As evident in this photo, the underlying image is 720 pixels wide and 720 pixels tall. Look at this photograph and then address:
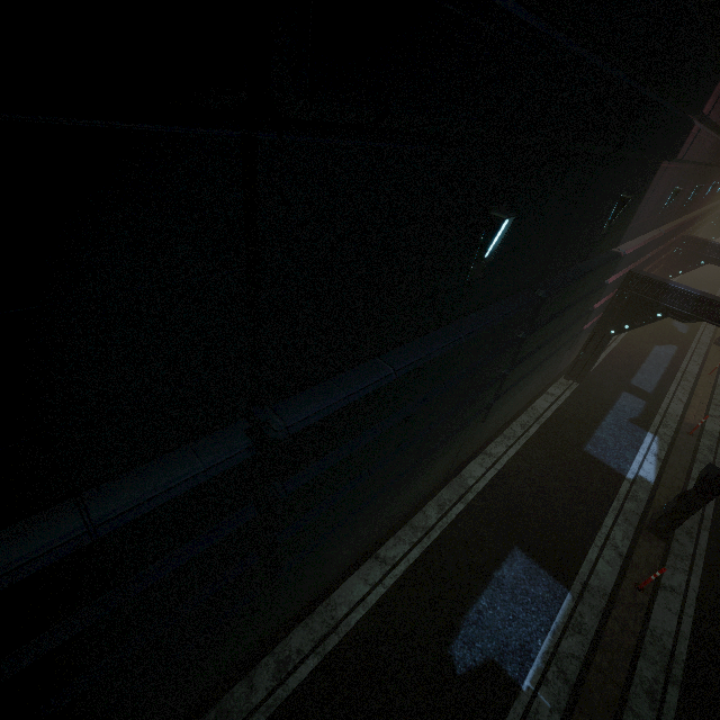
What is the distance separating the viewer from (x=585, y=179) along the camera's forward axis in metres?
5.75

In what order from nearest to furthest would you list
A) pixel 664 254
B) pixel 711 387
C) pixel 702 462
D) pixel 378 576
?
pixel 378 576
pixel 702 462
pixel 711 387
pixel 664 254

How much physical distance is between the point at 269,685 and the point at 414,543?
3.96 metres

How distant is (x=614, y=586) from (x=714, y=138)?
43.6 feet

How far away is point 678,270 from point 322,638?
26.1m

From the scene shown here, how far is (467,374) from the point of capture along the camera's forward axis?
6.10m

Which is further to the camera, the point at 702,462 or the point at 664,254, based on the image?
the point at 664,254

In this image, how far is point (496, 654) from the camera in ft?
23.4

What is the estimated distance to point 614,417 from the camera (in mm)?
13844

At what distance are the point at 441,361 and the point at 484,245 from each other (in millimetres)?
1566

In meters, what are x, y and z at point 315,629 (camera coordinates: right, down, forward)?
(-0.87, 5.25, 7.01)

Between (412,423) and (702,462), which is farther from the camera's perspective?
(702,462)

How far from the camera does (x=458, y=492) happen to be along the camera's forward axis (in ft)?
33.0

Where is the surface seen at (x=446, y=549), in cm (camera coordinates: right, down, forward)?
(207, 457, 868)

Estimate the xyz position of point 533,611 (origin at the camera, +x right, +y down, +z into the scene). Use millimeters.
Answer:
(3795, 5489, 7859)

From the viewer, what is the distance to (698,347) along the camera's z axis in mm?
20203

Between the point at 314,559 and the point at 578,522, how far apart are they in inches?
318

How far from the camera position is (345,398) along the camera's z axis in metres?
3.74

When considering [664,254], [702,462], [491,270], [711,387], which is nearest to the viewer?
[491,270]

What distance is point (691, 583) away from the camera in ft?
29.2

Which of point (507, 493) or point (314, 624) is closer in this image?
point (314, 624)

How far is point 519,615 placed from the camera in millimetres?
7746

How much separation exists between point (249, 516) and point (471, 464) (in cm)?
879
